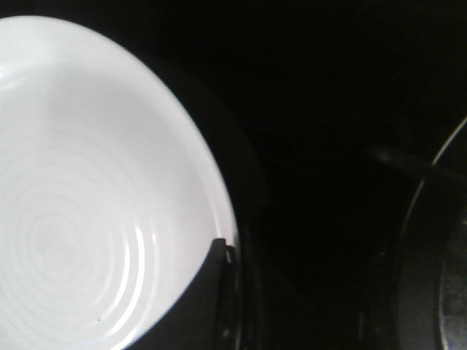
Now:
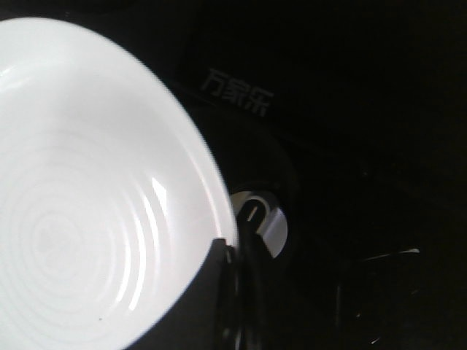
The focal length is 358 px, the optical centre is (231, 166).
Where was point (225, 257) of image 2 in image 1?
on the gripper
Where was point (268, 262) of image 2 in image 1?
on the gripper
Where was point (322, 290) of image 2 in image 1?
out of view
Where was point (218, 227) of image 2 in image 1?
moved
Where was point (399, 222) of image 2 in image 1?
out of view
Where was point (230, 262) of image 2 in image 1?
on the gripper
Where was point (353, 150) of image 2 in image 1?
out of view
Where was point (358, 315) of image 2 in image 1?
out of view
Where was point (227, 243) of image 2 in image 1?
on the gripper
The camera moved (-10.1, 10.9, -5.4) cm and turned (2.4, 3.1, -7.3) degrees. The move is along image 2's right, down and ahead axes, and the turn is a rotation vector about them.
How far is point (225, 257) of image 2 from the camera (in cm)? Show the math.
Same point in image 1: it moves with the camera, so can't triangulate
Estimated depth ≈ 9.7 cm
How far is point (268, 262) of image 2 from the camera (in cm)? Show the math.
Same point in image 1: it moves with the camera, so can't triangulate
Estimated depth ≈ 9.3 cm
